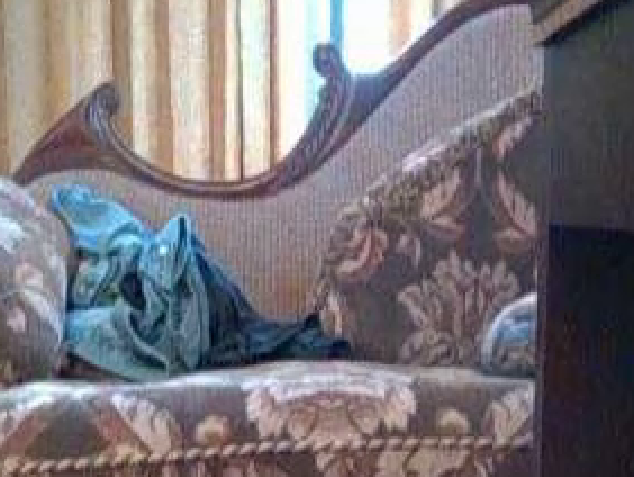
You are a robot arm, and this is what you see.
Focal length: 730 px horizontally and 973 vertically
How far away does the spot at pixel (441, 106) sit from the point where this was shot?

approx. 188 centimetres

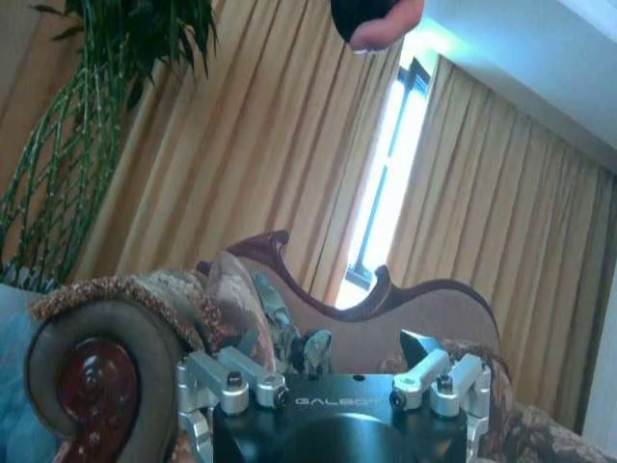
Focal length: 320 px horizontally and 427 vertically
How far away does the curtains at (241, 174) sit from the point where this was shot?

approx. 206 centimetres

